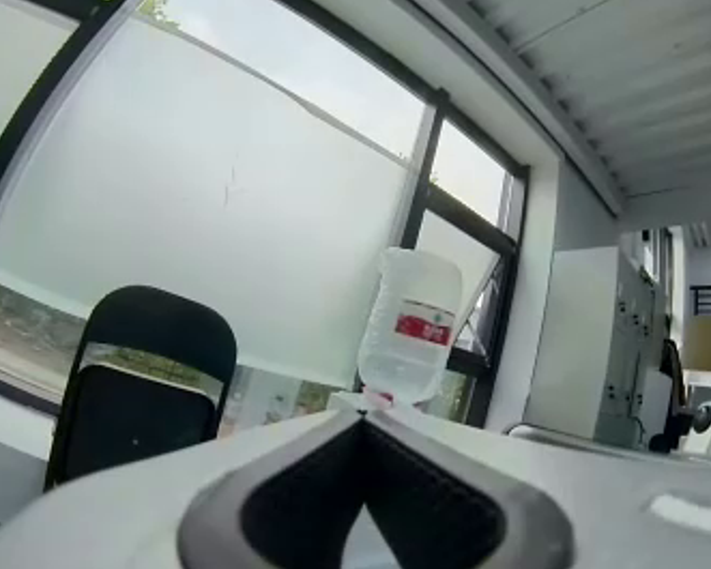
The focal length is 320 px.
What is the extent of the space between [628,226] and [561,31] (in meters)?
1.907

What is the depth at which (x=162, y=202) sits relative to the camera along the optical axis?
3.587ft

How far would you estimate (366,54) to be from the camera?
58.07 inches

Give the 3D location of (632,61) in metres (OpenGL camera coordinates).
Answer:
(1.591, 1.224, -1.240)

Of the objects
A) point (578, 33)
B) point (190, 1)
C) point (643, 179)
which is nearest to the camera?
point (190, 1)

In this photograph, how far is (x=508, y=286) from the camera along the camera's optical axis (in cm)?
194.5

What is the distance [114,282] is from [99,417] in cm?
52.2

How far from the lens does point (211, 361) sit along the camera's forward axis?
0.902m

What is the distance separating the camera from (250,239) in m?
1.267

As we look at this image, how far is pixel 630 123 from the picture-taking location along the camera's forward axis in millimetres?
1659

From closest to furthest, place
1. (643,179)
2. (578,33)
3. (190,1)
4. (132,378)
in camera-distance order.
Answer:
1. (132,378)
2. (190,1)
3. (578,33)
4. (643,179)

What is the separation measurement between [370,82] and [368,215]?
75.2 centimetres

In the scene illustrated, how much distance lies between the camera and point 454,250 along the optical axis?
72.71 inches

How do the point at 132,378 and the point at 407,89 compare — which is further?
the point at 407,89

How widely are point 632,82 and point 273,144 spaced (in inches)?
83.61

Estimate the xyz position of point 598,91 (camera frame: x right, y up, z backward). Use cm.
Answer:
(155.1, 118.7, -154.7)

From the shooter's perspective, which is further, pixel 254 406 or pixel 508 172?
pixel 508 172

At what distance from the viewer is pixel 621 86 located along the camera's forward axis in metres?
1.435

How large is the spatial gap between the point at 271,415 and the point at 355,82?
1.738m

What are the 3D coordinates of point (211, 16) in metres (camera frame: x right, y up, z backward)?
(-0.669, 1.214, -1.117)

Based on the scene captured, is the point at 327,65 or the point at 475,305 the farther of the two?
the point at 475,305

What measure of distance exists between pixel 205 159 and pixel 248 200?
0.788ft

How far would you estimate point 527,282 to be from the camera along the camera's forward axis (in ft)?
6.108
